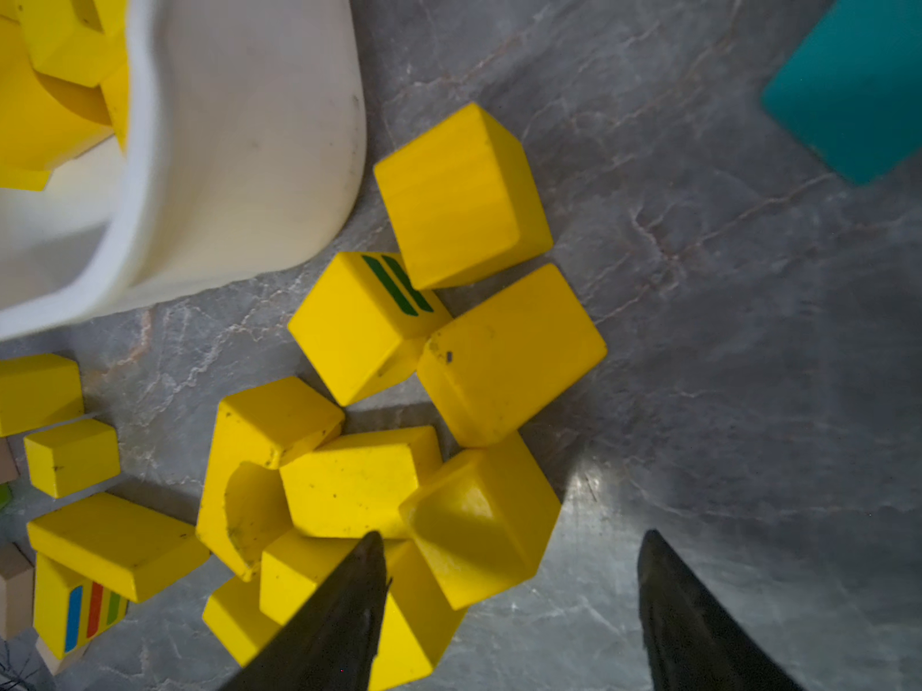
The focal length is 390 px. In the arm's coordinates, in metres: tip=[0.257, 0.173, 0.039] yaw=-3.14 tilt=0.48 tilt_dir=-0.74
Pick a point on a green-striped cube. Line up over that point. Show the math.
Green-striped cube: pixel (365, 327)
Spot straight below the gripper: (509, 557)
Error right in the image ≈ -0.040 m
Error up in the image ≈ 0.051 m
Image right, in the arm's axes = (cos(yaw), sin(yaw)) = (cos(-3.14), sin(-3.14)) = (-1.000, -0.002)
Image up, in the arm's axes = (-sin(yaw), cos(yaw)) = (0.002, -1.000)
Move = error right · image right + error up · image up = -0.040 · (-1.000, -0.002) + 0.051 · (0.002, -1.000) = (0.040, -0.051) m
New position = tip + move = (0.257, 0.173) + (0.040, -0.051) = (0.297, 0.122) m
Distance to move = √(0.040² + (-0.051)²) = 0.065 m
Lined up before moving (within 0.02 m)? 0.065 ≥ 0.02, so no
